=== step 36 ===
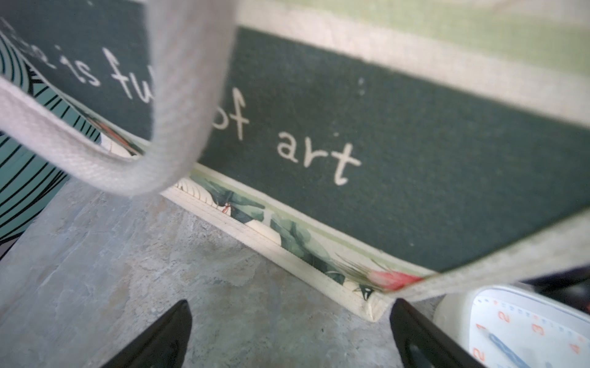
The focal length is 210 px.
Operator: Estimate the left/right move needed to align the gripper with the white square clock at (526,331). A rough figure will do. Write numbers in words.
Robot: Fourteen centimetres to the right.
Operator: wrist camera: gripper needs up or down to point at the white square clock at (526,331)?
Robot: Down.
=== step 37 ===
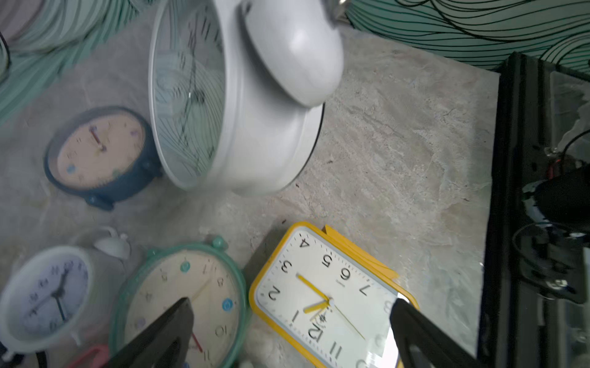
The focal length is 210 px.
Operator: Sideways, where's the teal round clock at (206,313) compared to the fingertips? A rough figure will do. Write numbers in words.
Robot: Eight centimetres to the left.
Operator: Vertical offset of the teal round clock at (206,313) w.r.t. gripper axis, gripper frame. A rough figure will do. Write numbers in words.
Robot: Eleven centimetres down.
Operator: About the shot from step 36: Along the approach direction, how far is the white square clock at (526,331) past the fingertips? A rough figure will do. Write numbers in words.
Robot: One centimetre.
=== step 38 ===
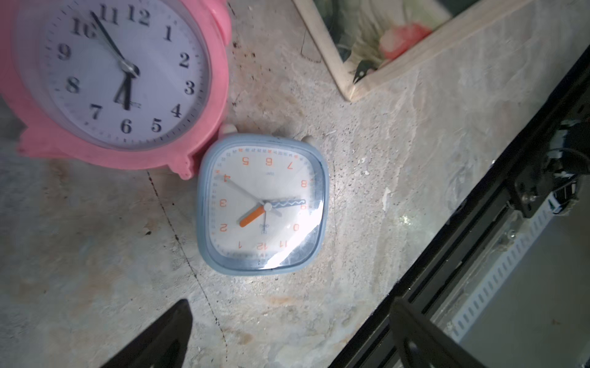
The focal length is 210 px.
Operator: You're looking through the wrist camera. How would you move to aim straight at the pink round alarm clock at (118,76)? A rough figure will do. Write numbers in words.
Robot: Ten centimetres to the left / nine centimetres up.
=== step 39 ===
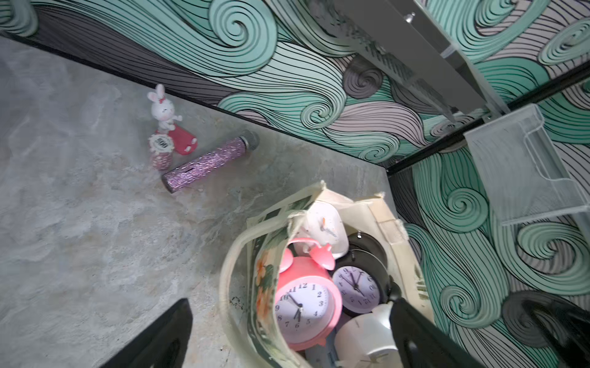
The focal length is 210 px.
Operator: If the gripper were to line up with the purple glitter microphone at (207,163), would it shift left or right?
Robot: Left.
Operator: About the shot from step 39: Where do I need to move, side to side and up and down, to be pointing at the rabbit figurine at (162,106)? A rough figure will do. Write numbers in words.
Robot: Twenty-three centimetres to the left / four centimetres up.
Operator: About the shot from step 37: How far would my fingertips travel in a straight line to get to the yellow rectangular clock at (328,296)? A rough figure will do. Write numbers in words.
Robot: Twelve centimetres.
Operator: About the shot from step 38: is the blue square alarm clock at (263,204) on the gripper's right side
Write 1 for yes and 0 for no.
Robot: 0
